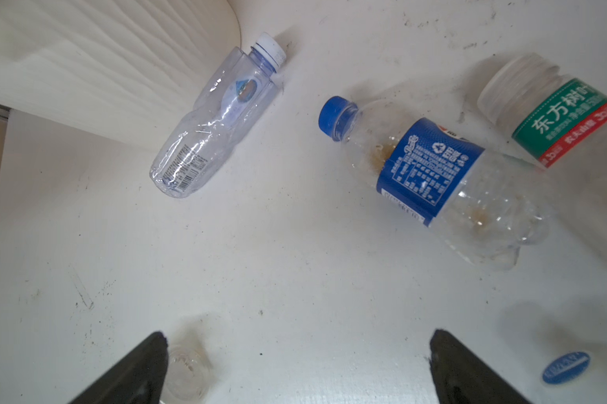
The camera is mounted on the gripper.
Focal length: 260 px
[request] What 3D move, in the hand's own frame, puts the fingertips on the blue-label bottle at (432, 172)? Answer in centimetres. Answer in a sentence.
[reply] The fingertips will meet the blue-label bottle at (432, 172) after a gripper-frame move of 8.0 cm to the right, 3.0 cm up and 8.6 cm forward.
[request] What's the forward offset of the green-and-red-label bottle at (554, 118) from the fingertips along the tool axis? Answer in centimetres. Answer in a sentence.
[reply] Counting only the direction the gripper points, the green-and-red-label bottle at (554, 118) is ahead of the jaw tips by 8.9 cm.
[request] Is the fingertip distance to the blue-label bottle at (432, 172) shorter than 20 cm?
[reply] yep
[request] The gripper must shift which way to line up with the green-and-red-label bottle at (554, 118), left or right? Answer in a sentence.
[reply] The green-and-red-label bottle at (554, 118) lies to the gripper's right.
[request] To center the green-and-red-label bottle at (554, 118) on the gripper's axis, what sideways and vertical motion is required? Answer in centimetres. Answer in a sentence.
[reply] Aligning the claw with the green-and-red-label bottle at (554, 118) in gripper coordinates takes 14.3 cm to the right and 5.9 cm up.
